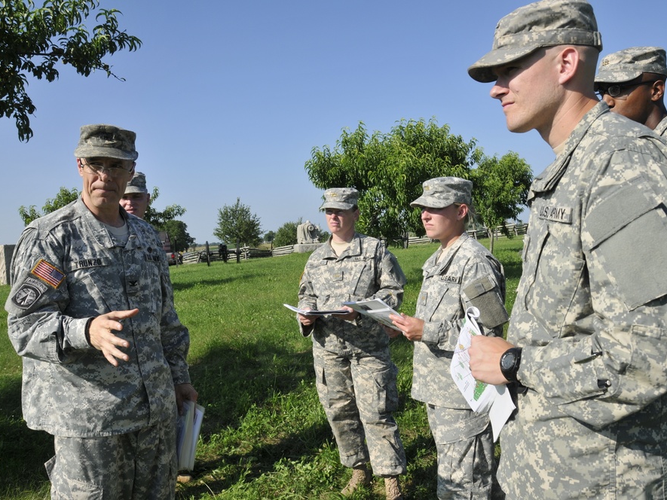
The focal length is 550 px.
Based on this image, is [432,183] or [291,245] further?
[291,245]

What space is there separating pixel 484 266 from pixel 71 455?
2.35 metres

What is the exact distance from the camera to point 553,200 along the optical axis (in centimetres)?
151

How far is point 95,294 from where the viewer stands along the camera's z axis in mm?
2592

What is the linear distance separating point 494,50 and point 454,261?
185cm

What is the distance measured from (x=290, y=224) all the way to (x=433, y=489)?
48844mm

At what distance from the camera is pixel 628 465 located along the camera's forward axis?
143 cm

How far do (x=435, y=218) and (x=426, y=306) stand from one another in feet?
1.95

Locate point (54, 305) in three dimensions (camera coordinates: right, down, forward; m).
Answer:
(-1.26, 0.25, 2.50)

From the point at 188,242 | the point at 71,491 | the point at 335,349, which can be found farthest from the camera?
the point at 188,242

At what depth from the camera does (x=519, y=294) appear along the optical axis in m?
1.63

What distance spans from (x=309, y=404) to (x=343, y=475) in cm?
127

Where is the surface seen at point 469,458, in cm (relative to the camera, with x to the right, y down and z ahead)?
(77, 118, 307)

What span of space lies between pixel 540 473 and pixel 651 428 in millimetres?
334

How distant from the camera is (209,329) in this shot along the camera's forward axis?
8689 millimetres

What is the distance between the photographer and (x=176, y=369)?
10.00ft

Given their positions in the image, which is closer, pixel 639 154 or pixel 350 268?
pixel 639 154

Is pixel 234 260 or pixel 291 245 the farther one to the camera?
pixel 291 245

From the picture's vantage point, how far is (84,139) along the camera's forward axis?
2.74 m

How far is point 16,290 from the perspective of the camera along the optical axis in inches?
96.7

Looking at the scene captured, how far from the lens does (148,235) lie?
3038mm

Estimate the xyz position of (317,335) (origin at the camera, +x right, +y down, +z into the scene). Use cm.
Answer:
(-12, 66, 419)

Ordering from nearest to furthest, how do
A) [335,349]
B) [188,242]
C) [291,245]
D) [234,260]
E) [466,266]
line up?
[466,266], [335,349], [234,260], [291,245], [188,242]
